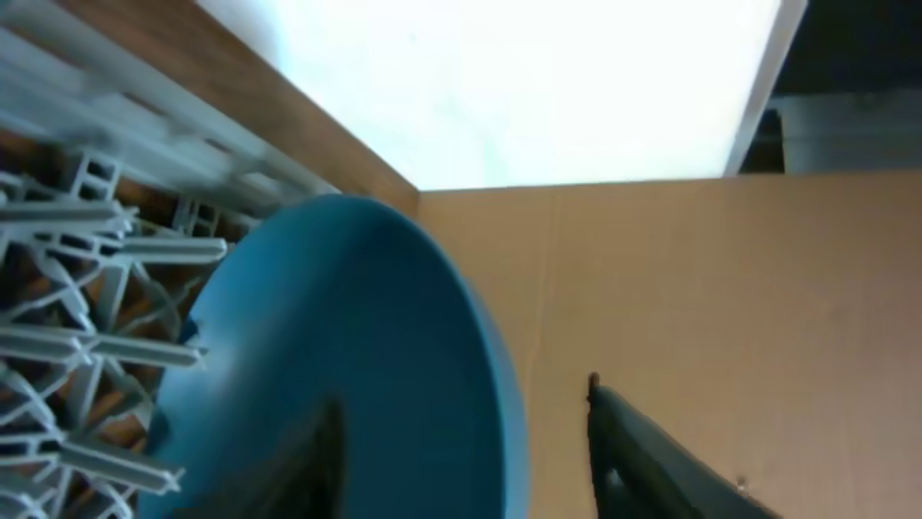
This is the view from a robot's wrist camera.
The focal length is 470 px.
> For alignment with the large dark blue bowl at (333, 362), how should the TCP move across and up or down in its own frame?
6.1 centimetres left, then 7.1 centimetres down
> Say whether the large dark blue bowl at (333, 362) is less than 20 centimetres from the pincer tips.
Yes
